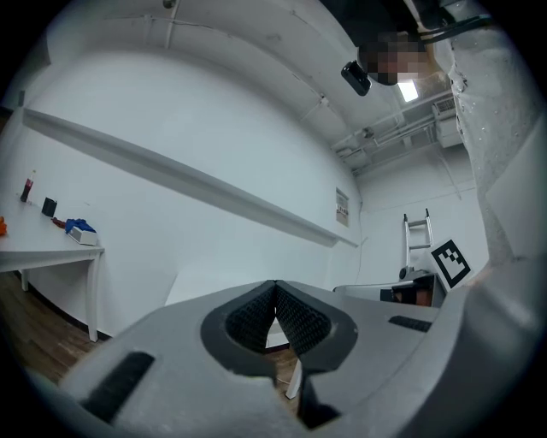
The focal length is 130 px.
How much more depth does pixel <295, 128> have than pixel <265, 242>, in centimetres?
42 cm.
Of pixel <285, 184> and pixel <185, 258>, which sits deeper in the scene?
Pixel <285, 184>.
What's the spatial distance between pixel <381, 232> and pixel <295, 128>, in centimetres?
219 cm.
Report the depth value at pixel <381, 232>. (in centimetres)
183 cm.
